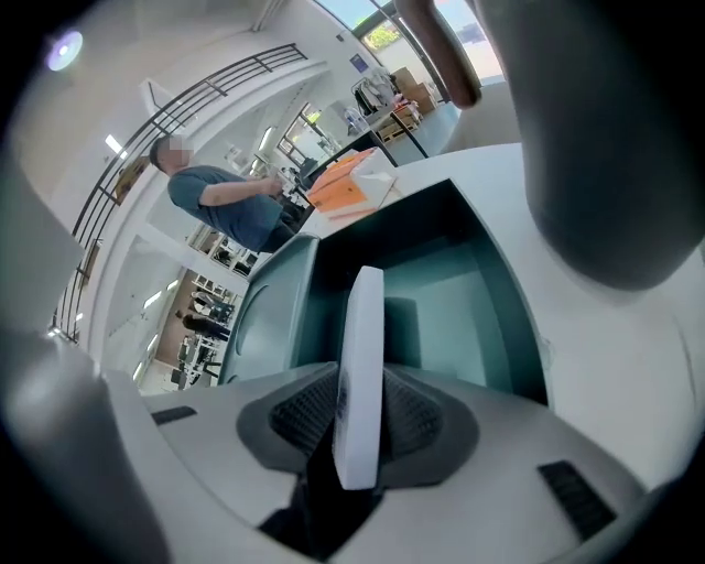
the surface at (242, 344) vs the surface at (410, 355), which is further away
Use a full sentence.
Depth comparison of the surface at (242, 344) and the surface at (410, 355): the farther is the surface at (242, 344).
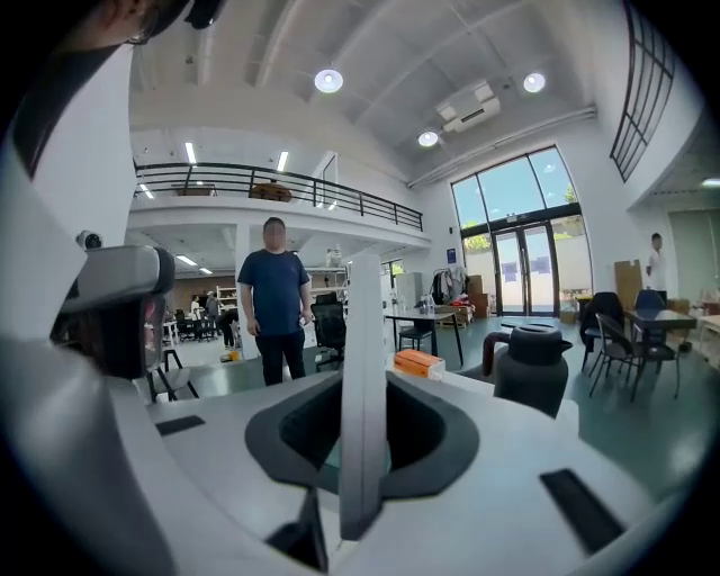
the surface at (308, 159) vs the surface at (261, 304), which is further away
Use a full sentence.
Depth comparison of the surface at (308, 159) and the surface at (261, 304): the farther is the surface at (308, 159).
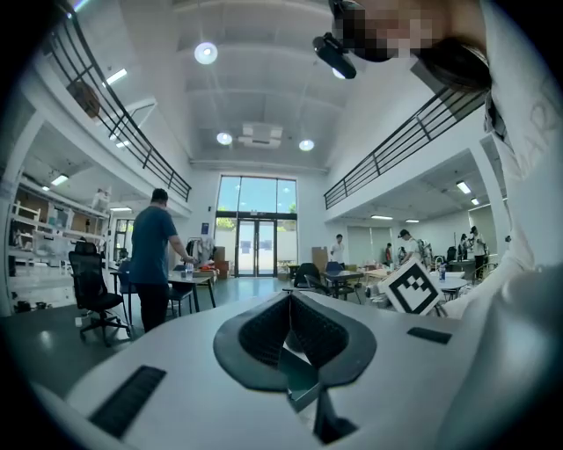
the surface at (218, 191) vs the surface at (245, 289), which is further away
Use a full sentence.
Depth comparison of the surface at (218, 191) and the surface at (245, 289): the farther is the surface at (218, 191).
